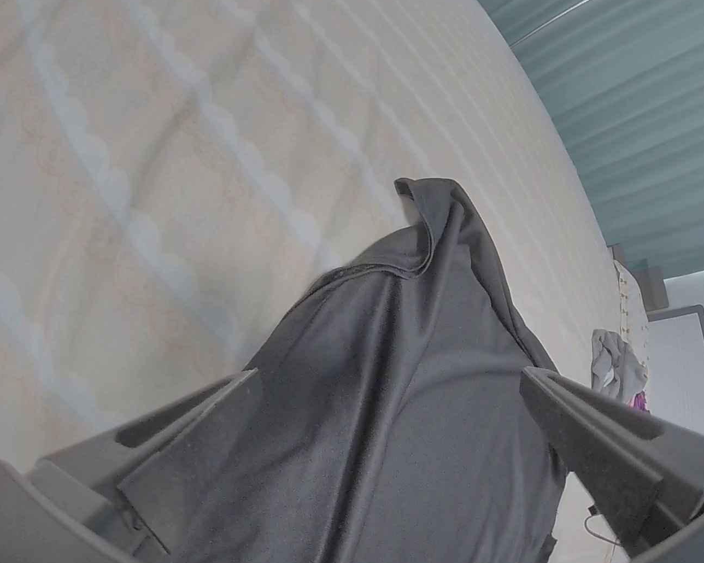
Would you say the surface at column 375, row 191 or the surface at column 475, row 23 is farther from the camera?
the surface at column 475, row 23

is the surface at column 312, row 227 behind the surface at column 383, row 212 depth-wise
nope

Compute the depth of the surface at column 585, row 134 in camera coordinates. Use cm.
99.5 cm

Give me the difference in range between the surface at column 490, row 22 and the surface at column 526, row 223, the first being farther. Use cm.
29.8 cm

